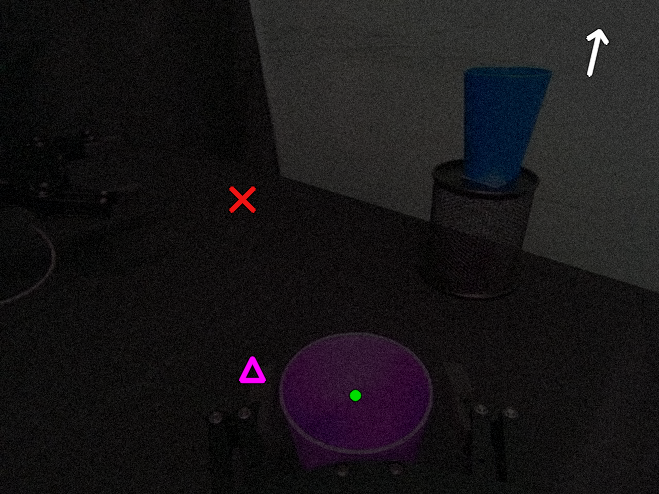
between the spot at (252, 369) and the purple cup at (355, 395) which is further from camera The spot at (252, 369)
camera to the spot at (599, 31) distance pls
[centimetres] 50.8 cm
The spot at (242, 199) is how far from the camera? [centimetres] 56.2 cm
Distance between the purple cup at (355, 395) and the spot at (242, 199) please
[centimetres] 40.4 cm
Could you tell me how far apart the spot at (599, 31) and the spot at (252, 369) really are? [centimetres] 57.9 cm
